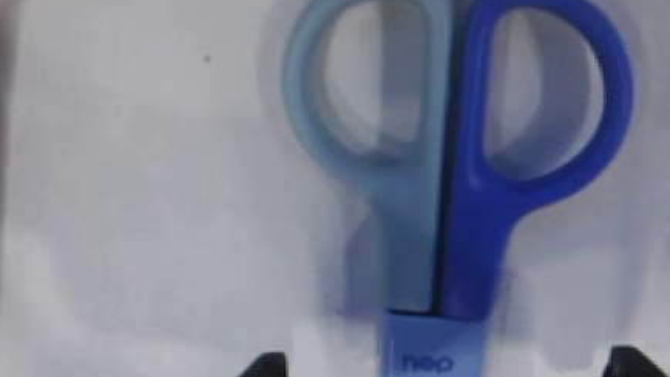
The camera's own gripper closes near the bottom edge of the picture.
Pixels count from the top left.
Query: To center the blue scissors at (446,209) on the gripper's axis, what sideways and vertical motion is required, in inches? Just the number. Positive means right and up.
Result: [0.1, 0.9]
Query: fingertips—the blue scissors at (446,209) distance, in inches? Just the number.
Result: 1.0
